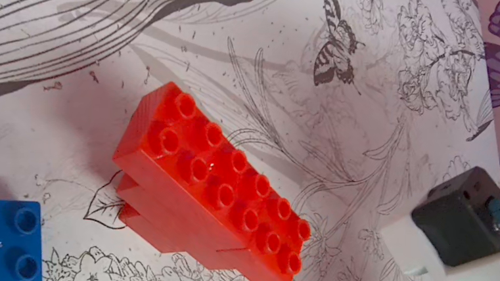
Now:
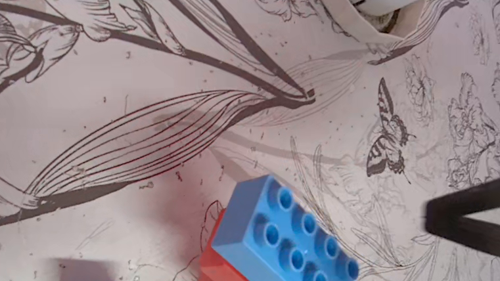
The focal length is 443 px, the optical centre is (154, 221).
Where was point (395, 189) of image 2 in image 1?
[345, 100]
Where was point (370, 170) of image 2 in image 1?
[317, 78]
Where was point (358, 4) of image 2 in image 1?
out of view
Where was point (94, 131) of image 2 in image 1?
out of view
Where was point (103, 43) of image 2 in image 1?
out of view
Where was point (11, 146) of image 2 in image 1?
out of view
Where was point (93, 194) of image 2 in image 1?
out of view
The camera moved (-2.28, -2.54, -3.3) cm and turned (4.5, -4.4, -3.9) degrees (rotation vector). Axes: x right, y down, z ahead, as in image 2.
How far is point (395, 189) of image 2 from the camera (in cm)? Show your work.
In image 1: (345, 100)
Lens distortion: small, but non-square pixels can throw off triangulation
Depth by eye ≈ 37.9 cm
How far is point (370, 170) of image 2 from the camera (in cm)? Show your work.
In image 1: (317, 78)
Lens distortion: small, but non-square pixels can throw off triangulation
Depth by eye ≈ 36.2 cm
